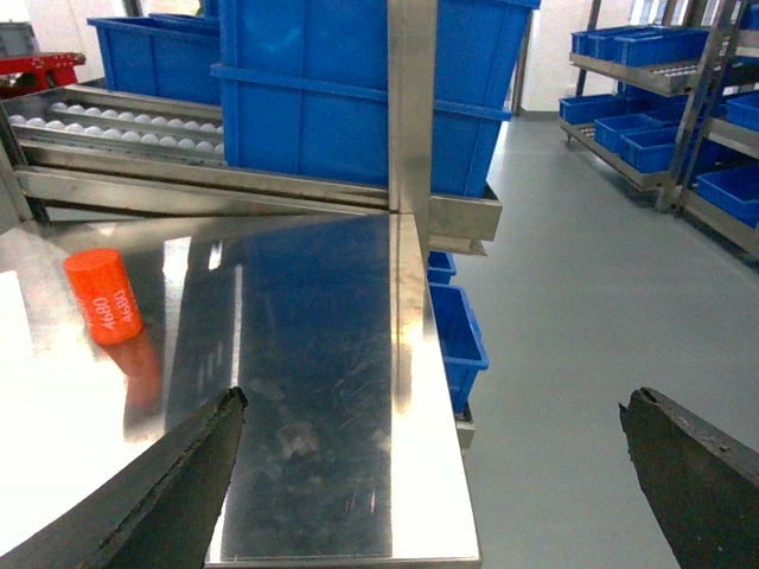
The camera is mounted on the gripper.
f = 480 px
the capacitor left or right of hand: left
remaining stroke from the jaw tips to the capacitor: 298mm
